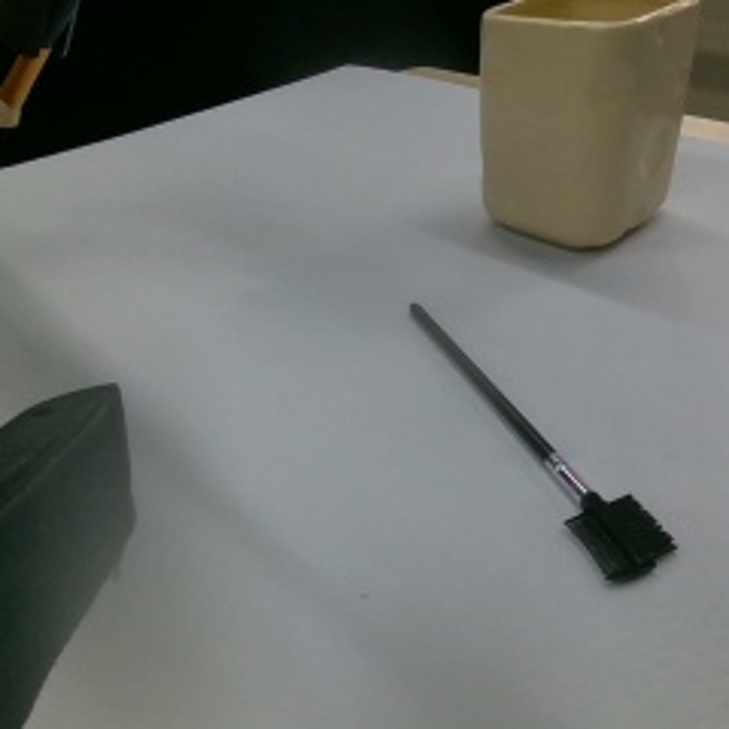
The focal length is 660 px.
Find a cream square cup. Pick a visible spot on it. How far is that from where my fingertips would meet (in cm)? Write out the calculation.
Where the fingertips would meet: pixel (437, 401), depth ≈ 11.2 cm
Cream square cup: pixel (584, 59), depth ≈ 28.2 cm
Forward = object depth − fingertip depth = 28.2 − 11.2 = 17.0 cm
Right of the fingertips ≈ 7.7 cm
Down from the fingertips ≈ -13.7 cm
Total distance = √(forward² + right² + down²) = √(17.0² + 7.7² + (-13.7)²) = 23.2 cm
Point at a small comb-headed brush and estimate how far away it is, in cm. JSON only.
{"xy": [624, 539], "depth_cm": 19.8}
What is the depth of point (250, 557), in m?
0.210
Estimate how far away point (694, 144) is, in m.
0.446
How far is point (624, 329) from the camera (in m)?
0.288
